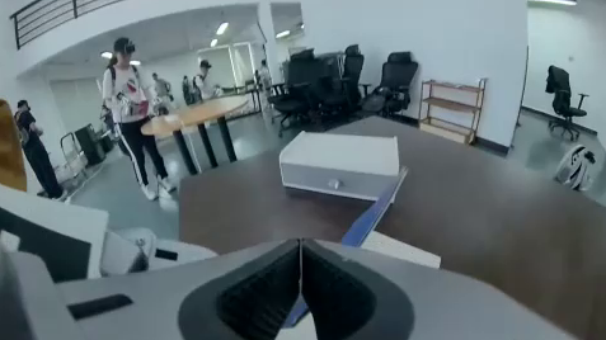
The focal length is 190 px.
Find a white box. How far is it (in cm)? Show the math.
Position in the image: (330, 163)
Edges: (279, 162), (400, 169)
Size in the image = √((400 − 279)² + (169 − 162)²) = 121 px
True size ≈ 25.0 cm
Distance from the camera = focal length × true size / size in the image = 190 × 25.0 / 121 = 39.3 cm
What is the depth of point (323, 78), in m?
2.638
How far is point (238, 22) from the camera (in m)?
3.602
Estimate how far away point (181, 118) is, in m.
1.405
